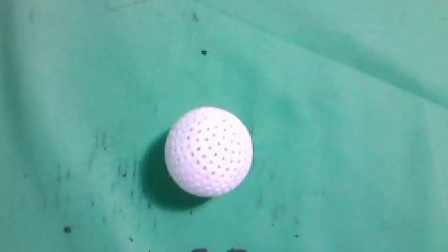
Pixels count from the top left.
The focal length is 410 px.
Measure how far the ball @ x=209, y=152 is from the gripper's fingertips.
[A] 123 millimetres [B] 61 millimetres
B
